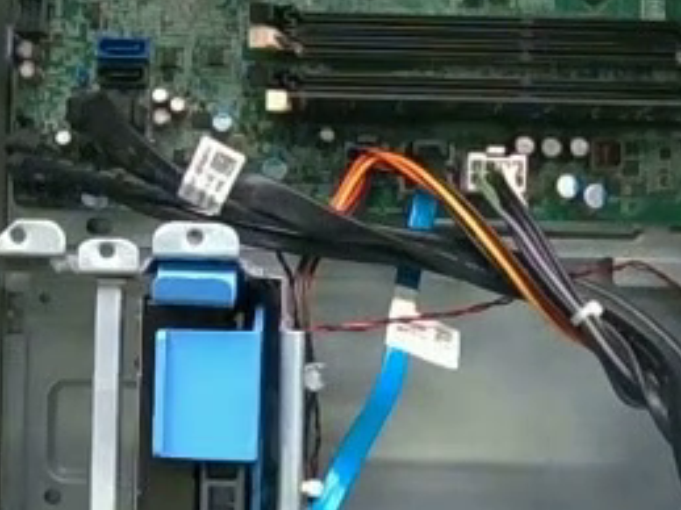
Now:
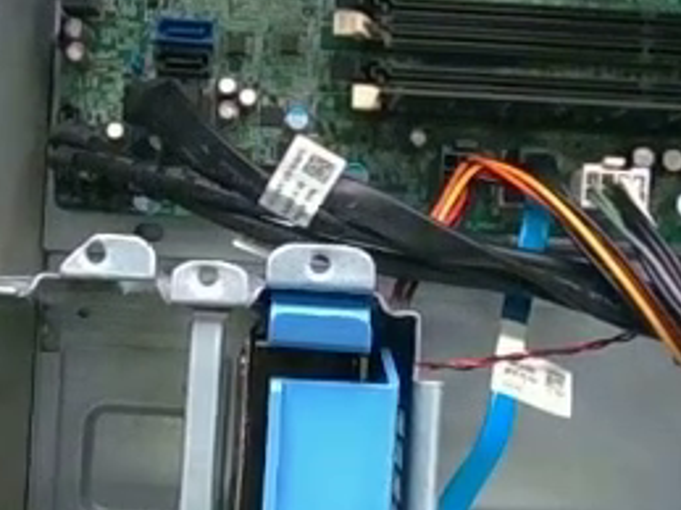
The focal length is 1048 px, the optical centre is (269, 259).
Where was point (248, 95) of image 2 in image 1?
[178, 103]
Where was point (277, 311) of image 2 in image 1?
[161, 276]
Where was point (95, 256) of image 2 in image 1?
[18, 237]
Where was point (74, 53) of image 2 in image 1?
[26, 71]
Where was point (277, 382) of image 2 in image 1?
[162, 332]
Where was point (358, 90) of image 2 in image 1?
[271, 95]
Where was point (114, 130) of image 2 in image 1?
[63, 137]
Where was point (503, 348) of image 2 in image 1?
[396, 311]
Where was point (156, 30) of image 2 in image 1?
[98, 48]
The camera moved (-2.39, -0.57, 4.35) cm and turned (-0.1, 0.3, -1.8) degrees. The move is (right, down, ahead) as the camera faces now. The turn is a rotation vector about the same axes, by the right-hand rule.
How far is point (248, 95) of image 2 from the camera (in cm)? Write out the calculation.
Same point in image 1: (178, 103)
Lens distortion: small
Without the rotation = (178, 103) rotated by (0.1, -0.3, 1.8) degrees = (177, 98)
Disparity in x = 177 - 248 = -71 px
Pixels from centre = 177 - 269 = -92 px
Depth = (focal length × move right - pixels from centre × move ahead) / disparity = (1048 × (-2.39) - (-92) × 4.35) / (-71) = (-2504.72 - (-400.2)) / (-71) = -2104.52 / (-71) = 29.6 cm
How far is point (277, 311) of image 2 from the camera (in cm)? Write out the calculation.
Same point in image 1: (161, 276)
Lens distortion: small
Without the rotation = (161, 276) rotated by (0.1, -0.3, 1.8) degrees = (155, 271)
Disparity in x = 155 - 277 = -122 px
Pixels from centre = 155 - 269 = -114 px
Depth = (focal length × move right - pixels from centre × move ahead) / disparity = (1048 × (-2.39) - (-114) × 4.35) / (-122) = (-2504.72 - (-495.9)) / (-122) = -2008.82 / (-122) = 16.5 cm
